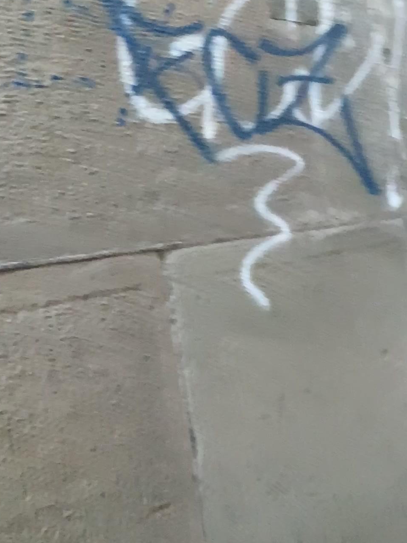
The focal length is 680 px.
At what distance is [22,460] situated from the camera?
1089 millimetres

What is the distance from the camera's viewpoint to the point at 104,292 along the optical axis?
122cm

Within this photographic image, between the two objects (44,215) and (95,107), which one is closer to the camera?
(44,215)

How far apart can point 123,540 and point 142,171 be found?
669 mm

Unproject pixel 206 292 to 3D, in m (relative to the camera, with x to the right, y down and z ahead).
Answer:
(0.01, 0.04, 1.38)

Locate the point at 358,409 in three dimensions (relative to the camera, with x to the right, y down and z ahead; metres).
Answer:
(0.38, 0.34, 1.69)

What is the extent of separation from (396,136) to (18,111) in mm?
1159

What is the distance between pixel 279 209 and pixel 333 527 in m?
0.75

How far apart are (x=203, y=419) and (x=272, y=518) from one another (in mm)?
302

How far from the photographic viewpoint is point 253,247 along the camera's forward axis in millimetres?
1479

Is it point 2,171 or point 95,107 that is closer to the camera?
point 2,171

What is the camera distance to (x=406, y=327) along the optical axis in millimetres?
1862

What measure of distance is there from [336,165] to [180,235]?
54 centimetres

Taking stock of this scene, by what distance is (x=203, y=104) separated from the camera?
141cm

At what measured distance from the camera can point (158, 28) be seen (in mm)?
1336

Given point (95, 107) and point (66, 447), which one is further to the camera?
point (95, 107)

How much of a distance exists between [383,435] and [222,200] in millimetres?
774

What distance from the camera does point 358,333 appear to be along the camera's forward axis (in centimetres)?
170

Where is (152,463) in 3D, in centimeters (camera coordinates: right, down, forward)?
(-10, 36, 127)

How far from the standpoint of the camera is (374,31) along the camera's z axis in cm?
182

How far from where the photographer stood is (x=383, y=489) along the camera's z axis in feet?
5.73
